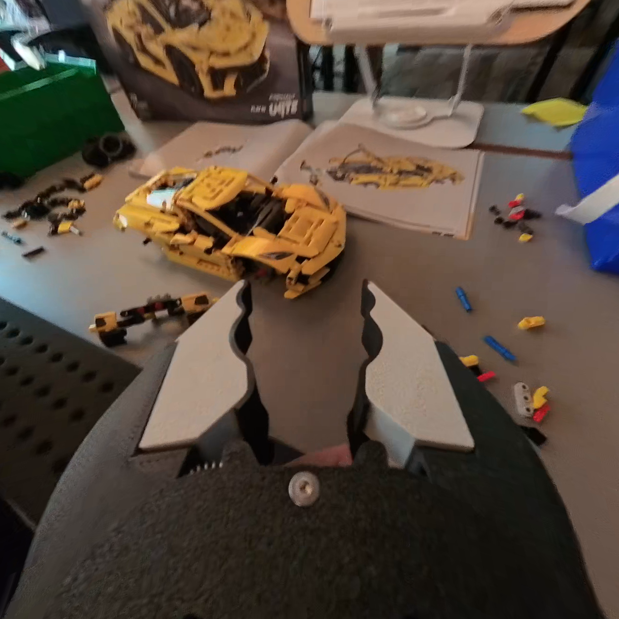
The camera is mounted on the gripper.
Q1. Compute the depth of the surface at (270, 163) in camera coordinates. Measure in metres.
A1. 0.382

Q2. Which is nearer to the camera, would you say: the surface at (355, 65) or the surface at (574, 358)?
A2. surface at (574, 358)

Q3. distance camera the surface at (112, 111)
Measure in metres.
A3. 0.524

